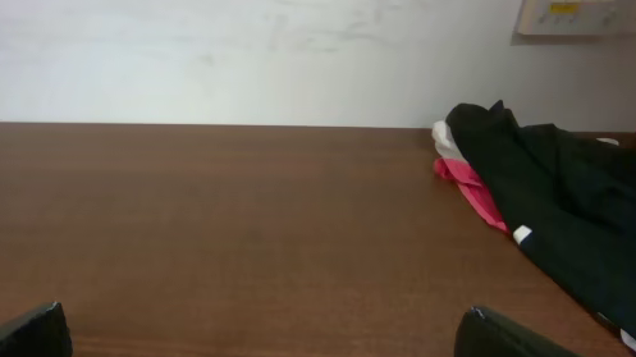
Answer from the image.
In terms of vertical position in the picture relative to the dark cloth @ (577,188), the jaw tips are further down.
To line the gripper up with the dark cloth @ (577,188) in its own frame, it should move 31 cm to the right and 11 cm down.
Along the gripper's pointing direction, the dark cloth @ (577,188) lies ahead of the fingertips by 29 cm.
